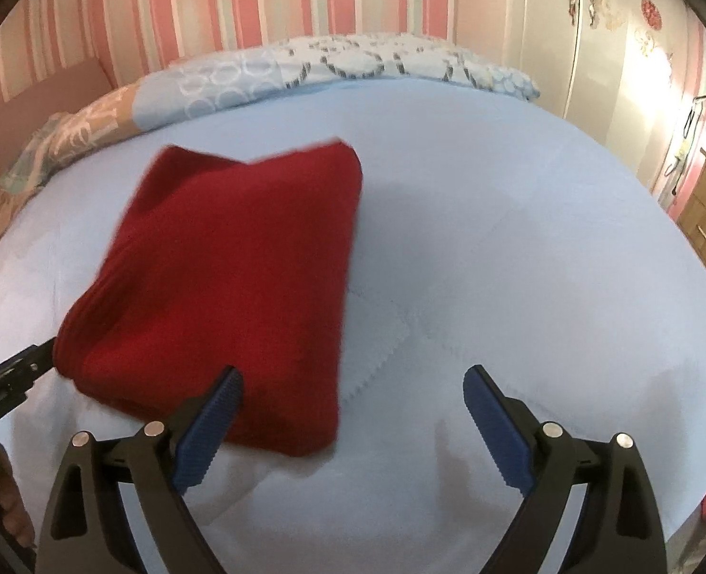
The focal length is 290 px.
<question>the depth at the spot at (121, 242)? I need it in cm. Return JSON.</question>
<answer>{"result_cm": 16.2}</answer>
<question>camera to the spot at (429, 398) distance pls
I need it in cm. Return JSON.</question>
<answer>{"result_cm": 15.9}</answer>
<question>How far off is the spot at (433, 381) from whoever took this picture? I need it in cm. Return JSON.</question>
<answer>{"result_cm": 16.6}</answer>
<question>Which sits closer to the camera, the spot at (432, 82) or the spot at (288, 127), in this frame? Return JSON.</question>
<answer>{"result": "spot at (288, 127)"}</answer>
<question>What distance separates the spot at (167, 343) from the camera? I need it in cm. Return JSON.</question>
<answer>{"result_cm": 12.9}</answer>
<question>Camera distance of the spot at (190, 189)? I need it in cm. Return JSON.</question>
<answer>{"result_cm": 19.3}</answer>
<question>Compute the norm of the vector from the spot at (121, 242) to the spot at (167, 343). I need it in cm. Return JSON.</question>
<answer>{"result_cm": 10.0}</answer>
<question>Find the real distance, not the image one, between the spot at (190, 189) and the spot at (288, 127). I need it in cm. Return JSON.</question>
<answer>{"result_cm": 34.5}</answer>
